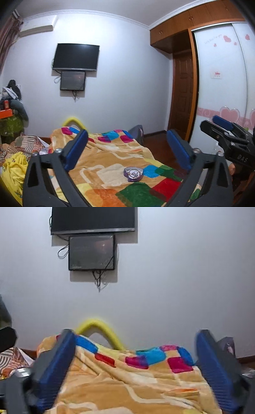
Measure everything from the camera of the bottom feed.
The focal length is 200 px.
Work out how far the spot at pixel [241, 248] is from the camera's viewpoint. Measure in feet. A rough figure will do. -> 5 feet
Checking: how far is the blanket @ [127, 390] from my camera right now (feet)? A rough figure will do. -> 2 feet
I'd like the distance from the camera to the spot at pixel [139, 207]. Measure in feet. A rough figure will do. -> 5 feet
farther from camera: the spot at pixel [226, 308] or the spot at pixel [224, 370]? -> the spot at pixel [226, 308]
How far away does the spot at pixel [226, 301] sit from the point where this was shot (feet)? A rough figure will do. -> 5 feet
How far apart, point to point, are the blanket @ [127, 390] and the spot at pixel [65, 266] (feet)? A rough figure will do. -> 4 feet
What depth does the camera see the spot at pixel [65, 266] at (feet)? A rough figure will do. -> 5 feet
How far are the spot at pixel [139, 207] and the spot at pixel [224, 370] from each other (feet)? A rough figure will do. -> 5 feet
